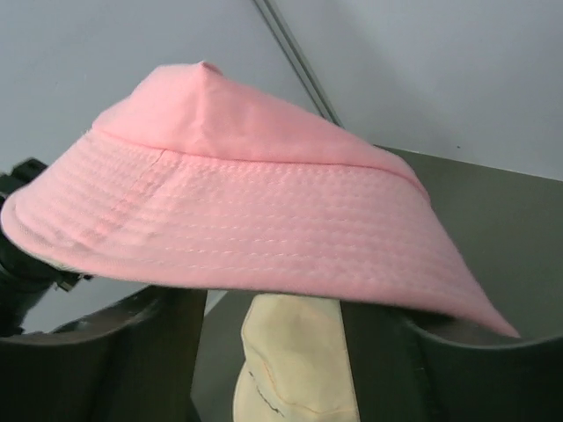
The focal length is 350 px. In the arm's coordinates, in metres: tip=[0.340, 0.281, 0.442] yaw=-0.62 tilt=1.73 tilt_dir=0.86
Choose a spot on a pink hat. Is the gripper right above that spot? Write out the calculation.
Pink hat: pixel (204, 184)
Where the gripper would land: (272, 260)
Error right in the image ≈ 0.011 m (measured in the arm's xy plane; from this camera angle, the point appears left of the landing spot)
Error up in the image ≈ -0.020 m (measured in the arm's xy plane; from this camera angle, the point appears above the landing spot)
Image right, in the arm's axes = (cos(yaw), sin(yaw)) = (cos(-0.62), sin(-0.62)) = (0.814, -0.581)
Image up, in the arm's axes = (-sin(yaw), cos(yaw)) = (0.581, 0.814)
Move = error right × image right + error up × image up = 0.011 × (0.814, -0.581) + (-0.020) × (0.581, 0.814) = (-0.003, -0.023) m
Goal = tip + move = (0.340, 0.281) + (-0.003, -0.023) = (0.337, 0.258) m
Distance to move = √((-0.003)² + (-0.023)²) = 0.023 m
Lined up (within 0.02 m)? 0.023 ≥ 0.02, so no
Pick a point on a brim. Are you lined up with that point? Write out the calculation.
Brim: pixel (251, 408)
Where the gripper would land: (272, 260)
Error right in the image ≈ -0.170 m
Error up in the image ≈ 0.053 m (measured in the arm's xy plane; from this camera angle, the point appears below the landing spot)
Image right, in the arm's axes = (cos(yaw), sin(yaw)) = (cos(-0.62), sin(-0.62)) = (0.814, -0.581)
Image up, in the arm's axes = (-sin(yaw), cos(yaw)) = (0.581, 0.814)
Move = error right × image right + error up × image up = -0.170 × (0.814, -0.581) + 0.053 × (0.581, 0.814) = (-0.108, 0.142) m
Goal = tip + move = (0.340, 0.281) + (-0.108, 0.142) = (0.232, 0.423) m
Distance to move = √((-0.108)² + 0.142²) = 0.178 m
Lined up (within 0.02 m)? 0.178 ≥ 0.02, so no
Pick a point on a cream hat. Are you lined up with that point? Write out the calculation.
Cream hat: pixel (294, 378)
Where the gripper would land: (272, 260)
Error right in the image ≈ -0.071 m (measured in the arm's xy plane; from this camera angle, the point appears right of the landing spot)
Error up in the image ≈ 0.028 m (measured in the arm's xy plane; from this camera angle, the point appears below the landing spot)
Image right, in the arm's axes = (cos(yaw), sin(yaw)) = (cos(-0.62), sin(-0.62)) = (0.814, -0.581)
Image up, in the arm's axes = (-sin(yaw), cos(yaw)) = (0.581, 0.814)
Move = error right × image right + error up × image up = -0.071 × (0.814, -0.581) + 0.028 × (0.581, 0.814) = (-0.042, 0.064) m
Goal = tip + move = (0.340, 0.281) + (-0.042, 0.064) = (0.298, 0.345) m
Distance to move = √((-0.042)² + 0.064²) = 0.077 m
Lined up (within 0.02 m)? 0.077 ≥ 0.02, so no
